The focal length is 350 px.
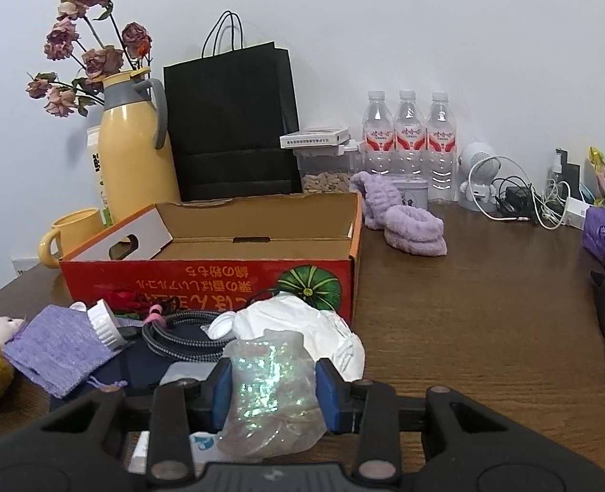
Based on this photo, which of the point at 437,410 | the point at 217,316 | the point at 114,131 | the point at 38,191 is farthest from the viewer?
the point at 38,191

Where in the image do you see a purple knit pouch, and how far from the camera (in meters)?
(56, 353), 0.210 meters

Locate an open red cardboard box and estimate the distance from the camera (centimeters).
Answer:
(208,277), 30.9 centimeters

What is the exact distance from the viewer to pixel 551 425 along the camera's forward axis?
17.7 centimetres

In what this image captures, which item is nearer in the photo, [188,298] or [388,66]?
[188,298]

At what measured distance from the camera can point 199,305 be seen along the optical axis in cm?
32.5

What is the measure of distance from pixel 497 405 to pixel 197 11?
2.899 ft

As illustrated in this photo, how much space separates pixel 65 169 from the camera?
898mm

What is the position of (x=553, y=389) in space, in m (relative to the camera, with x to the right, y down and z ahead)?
(0.201, 0.104, 0.208)

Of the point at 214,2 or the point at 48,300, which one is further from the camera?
the point at 214,2

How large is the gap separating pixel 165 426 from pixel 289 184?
613mm

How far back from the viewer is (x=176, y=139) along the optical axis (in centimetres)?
68.9

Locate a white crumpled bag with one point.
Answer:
[298,325]

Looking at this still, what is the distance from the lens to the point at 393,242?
1.552 ft

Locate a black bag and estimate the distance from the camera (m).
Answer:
(232, 125), 0.650 m

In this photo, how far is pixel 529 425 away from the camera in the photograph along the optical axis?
0.183m

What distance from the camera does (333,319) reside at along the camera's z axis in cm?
27.6

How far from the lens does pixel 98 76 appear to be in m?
0.552

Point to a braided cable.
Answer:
[180, 334]

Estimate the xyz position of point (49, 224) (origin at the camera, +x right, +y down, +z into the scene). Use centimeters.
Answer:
(-87.1, -9.8, 99.8)

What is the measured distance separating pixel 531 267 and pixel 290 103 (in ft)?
1.687

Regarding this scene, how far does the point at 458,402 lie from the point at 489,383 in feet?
0.627

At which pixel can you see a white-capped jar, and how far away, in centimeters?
(104, 320), 22.5 centimeters
